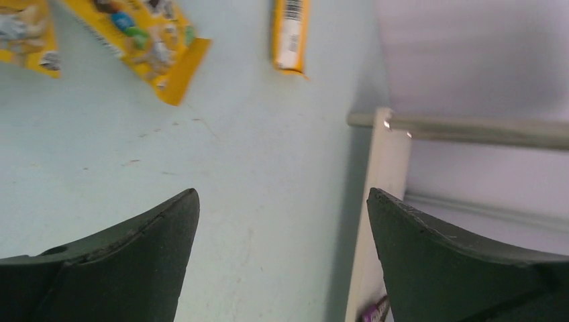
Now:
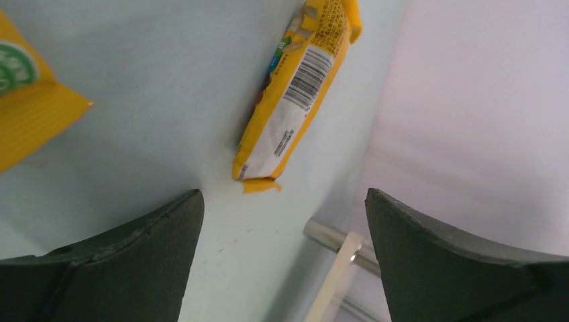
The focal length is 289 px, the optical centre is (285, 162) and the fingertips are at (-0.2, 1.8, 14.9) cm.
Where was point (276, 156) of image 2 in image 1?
[292, 51]
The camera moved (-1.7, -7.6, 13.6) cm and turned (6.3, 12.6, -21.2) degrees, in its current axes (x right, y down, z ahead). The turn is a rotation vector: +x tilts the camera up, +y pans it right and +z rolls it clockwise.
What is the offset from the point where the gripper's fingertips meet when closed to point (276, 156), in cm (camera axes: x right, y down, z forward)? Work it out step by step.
Match in image 1: (292, 51)
Lens distortion: small
Corrected for the turn = (292, 51) rotated by (-6.3, -12.6, 21.2) degrees = (263, 83)
Disparity in y = 83 - 156 = -73 px
Pixels from centre = 83 - 162 = -79 px
Depth = (focal length * move down - pixels from centre * move ahead) / disparity = (289 * (-7.6) - (-79) * 13.6) / (-73) = (-2196.4 - (-1074.4)) / (-73) = -1122 / (-73) = 15.4 cm
Right of the camera = (x - centre x) * depth / focal length = (276 - 285) * 15.4 / 289 = -0.5 cm
Down from the camera = (y - centre y) * depth / focal length = (156 - 162) * 15.4 / 289 = -0.3 cm
Offset = (right, down, depth) - fingertips = (-0.5, -0.3, 15.4) - (-0.2, 1.8, 14.9) = (-0.3, -2.1, 0.5) cm
Would the fingertips close on that exact spot? no
